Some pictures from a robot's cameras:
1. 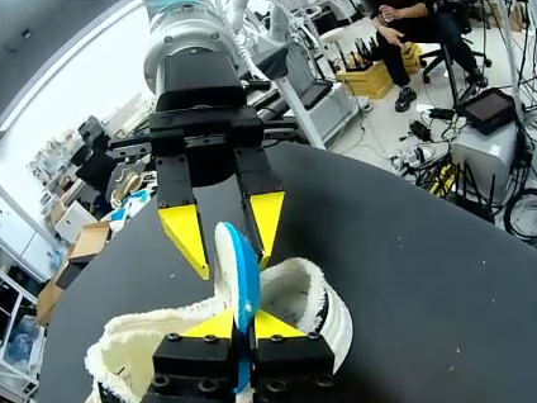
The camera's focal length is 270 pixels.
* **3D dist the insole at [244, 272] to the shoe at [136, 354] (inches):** 3.4
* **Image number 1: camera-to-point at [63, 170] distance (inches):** 140.0
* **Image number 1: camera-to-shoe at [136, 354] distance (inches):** 4.7
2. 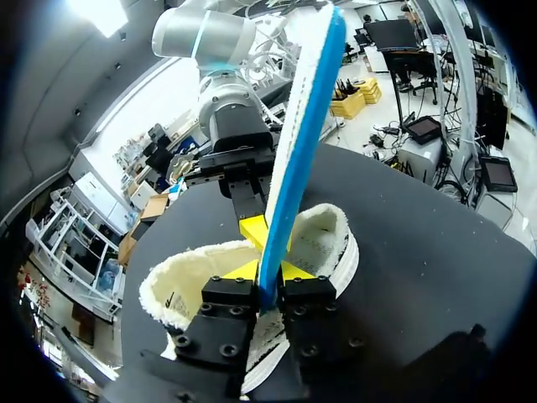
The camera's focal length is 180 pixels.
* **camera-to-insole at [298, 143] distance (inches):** 2.5
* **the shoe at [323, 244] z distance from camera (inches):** 7.0
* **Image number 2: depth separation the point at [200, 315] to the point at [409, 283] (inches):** 1.8
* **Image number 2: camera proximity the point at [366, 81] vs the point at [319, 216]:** point at [319, 216]
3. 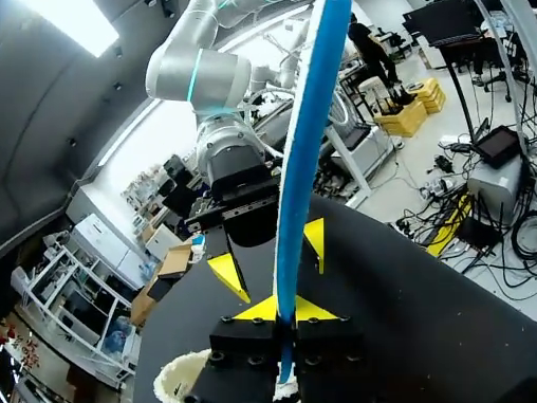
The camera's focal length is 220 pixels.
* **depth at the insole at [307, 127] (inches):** 2.2
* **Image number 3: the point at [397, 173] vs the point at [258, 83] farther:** point at [397, 173]
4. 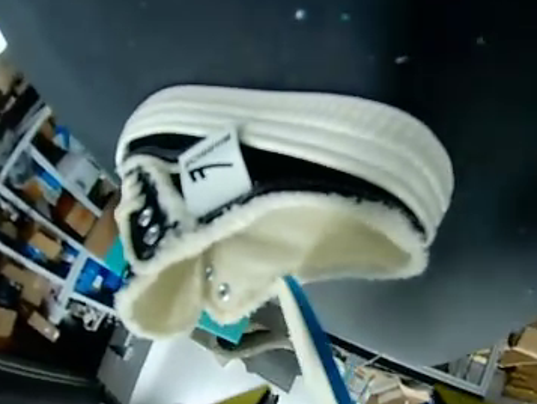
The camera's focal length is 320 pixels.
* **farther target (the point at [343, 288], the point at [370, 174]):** point at [343, 288]
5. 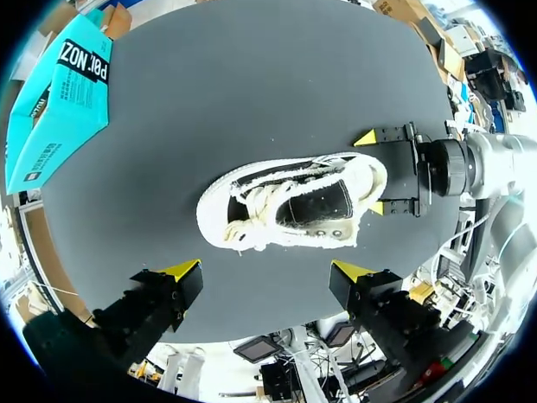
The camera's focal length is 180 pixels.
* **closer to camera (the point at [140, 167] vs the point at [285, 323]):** point at [140, 167]
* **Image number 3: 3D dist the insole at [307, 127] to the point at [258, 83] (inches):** 53.5
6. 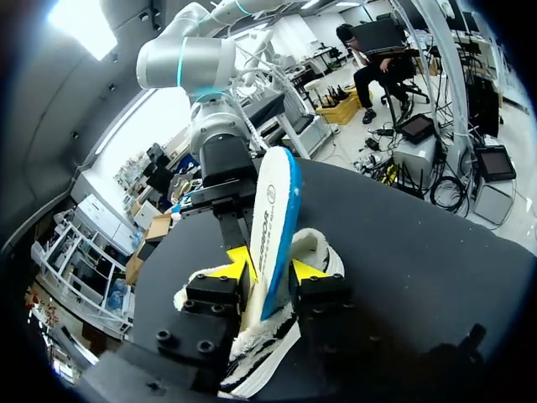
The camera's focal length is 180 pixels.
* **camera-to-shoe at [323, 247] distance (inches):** 6.0
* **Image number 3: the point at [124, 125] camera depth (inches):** 141.6
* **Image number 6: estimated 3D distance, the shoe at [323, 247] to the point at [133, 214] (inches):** 170.2
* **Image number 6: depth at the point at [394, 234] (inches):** 6.2
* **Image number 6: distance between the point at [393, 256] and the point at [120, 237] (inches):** 171.6
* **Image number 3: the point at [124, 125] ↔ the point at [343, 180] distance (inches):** 164.9
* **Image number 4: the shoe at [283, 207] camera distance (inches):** 4.8
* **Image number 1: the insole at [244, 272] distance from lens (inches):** 4.0
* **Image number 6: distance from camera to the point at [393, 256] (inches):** 5.6
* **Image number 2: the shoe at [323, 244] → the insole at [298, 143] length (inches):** 5.6
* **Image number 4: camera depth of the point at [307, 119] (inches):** 5.2
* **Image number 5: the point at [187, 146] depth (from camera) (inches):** 9.0
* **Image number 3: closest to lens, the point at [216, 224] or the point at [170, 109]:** point at [216, 224]
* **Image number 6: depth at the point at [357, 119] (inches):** 70.4
